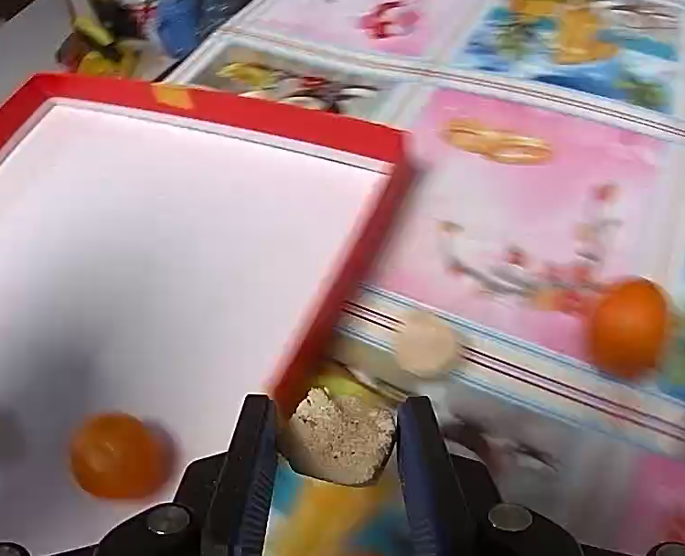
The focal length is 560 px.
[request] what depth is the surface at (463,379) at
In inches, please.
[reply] 7.7 inches.
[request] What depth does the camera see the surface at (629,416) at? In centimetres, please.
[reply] 17.2 centimetres.
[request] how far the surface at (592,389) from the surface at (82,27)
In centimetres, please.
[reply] 218.1 centimetres.
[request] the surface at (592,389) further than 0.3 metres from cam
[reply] Nope.
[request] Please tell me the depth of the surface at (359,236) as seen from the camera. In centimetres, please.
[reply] 20.7 centimetres.
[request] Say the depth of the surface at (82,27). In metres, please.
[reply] 1.811 metres.
